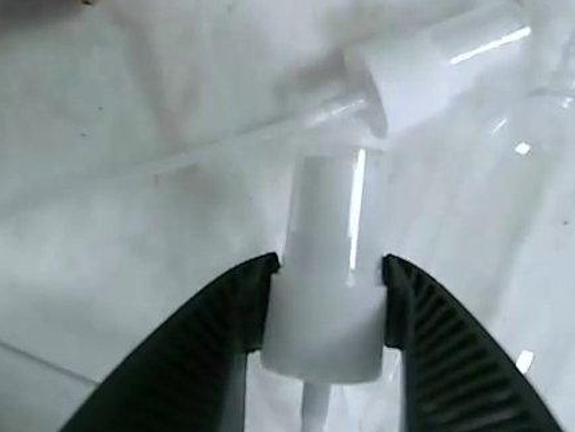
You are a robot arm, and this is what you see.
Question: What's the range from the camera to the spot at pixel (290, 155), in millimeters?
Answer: Approx. 164 millimeters

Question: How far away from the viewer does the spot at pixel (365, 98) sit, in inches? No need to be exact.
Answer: Approx. 6 inches

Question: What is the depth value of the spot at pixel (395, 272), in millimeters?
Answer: Approx. 129 millimeters

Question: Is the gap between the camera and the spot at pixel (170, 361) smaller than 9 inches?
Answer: Yes

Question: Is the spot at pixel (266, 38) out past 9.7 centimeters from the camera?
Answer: Yes

